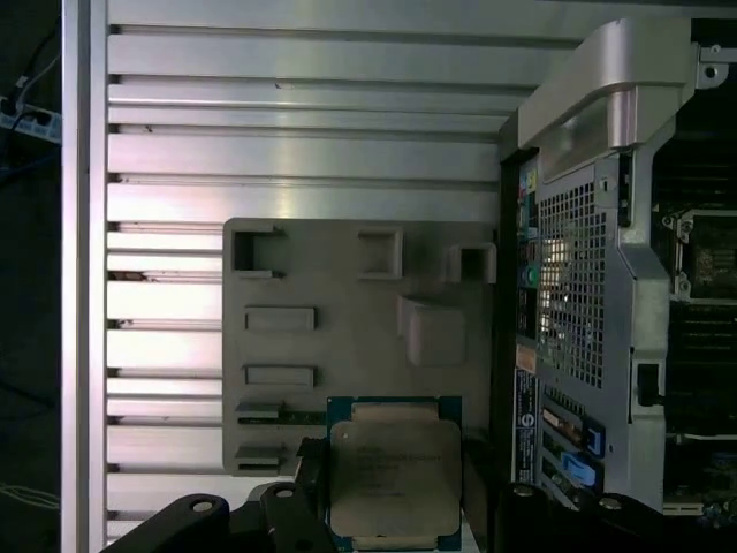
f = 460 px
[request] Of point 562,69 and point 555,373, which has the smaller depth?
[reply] point 562,69
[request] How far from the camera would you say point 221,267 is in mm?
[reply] 371 mm
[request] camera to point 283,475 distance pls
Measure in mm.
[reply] 360 mm
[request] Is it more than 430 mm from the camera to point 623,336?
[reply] no
